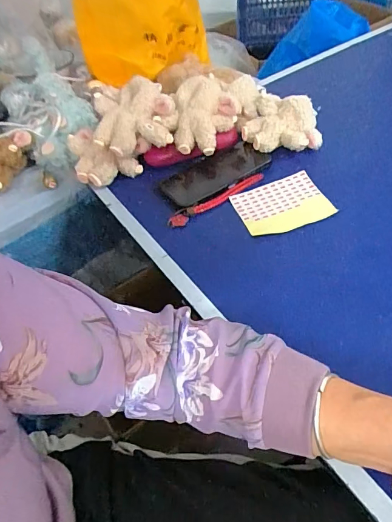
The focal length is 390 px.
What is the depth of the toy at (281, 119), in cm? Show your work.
Edge pixels: (241, 135), (322, 135)
Actual span ≈ 12.8 cm
Apparent span = 322 - 241 = 81 px
Depth = focal length × actual span / apparent span = 390 × 12.8 / 81 = 61.6 cm
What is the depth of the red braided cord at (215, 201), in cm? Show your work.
Edge pixels: (169, 225), (263, 178)
Actual span ≈ 14.8 cm
Apparent span = √((263 - 169)² + (225 - 178)²) = 105 px
Depth = focal length × actual span / apparent span = 390 × 14.8 / 105 = 55.0 cm
